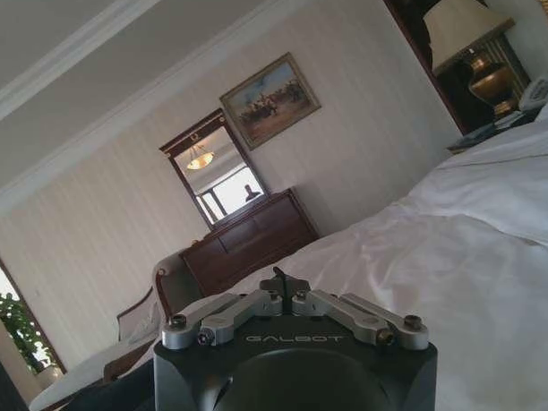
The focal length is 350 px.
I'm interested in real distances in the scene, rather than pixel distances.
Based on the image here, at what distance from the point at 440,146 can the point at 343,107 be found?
0.95 m

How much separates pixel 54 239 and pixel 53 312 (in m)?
0.81

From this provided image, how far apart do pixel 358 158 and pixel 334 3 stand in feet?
4.71

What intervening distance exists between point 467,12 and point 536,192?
5.655 feet

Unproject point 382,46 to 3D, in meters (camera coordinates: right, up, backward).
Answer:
(0.987, 1.448, -3.194)

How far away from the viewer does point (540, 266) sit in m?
0.45

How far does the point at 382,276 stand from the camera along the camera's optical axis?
0.72 meters

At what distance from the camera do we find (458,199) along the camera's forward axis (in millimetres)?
786

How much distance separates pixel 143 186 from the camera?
3568 mm

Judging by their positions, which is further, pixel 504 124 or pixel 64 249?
pixel 64 249

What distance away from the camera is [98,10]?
2333mm

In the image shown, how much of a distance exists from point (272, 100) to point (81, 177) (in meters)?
2.15

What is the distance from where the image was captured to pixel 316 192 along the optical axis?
338.9 centimetres

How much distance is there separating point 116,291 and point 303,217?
2217 millimetres

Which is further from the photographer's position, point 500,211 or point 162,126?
point 162,126

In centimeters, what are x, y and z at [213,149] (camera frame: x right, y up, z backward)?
(-59.3, 55.1, -342.9)

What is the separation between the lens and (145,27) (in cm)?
260.5

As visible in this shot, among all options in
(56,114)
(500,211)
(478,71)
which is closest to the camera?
(500,211)

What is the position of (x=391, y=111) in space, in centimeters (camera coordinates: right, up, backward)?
(107.9, 86.2, -323.8)

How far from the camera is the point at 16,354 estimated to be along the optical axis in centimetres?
424.9

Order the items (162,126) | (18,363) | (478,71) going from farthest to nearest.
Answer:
(18,363) → (162,126) → (478,71)

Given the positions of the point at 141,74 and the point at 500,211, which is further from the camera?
the point at 141,74

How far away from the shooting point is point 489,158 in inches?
35.35
